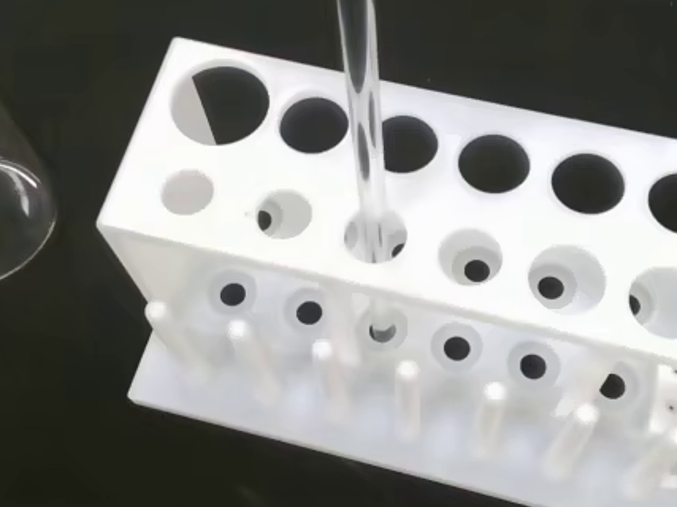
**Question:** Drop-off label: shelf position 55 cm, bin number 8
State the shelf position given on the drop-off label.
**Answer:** 55 cm

**Question:** From the camera's viewpoint, is the spot at pixel (357, 358) closer in than the white test tube rack at (495, 304)?
**Answer:** No.

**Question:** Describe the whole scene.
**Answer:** A white test tube rack with round holes and a row of upright pegs stands on a black surface. A clear glass tube or rod is standing in one of its holes. Part of another clear, rounded object shows at the left edge.

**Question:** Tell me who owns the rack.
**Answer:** The photo can't show that.

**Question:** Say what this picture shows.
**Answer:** It shows a white test tube rack on a black surface, with a clear tube or rod placed in one of its holes.

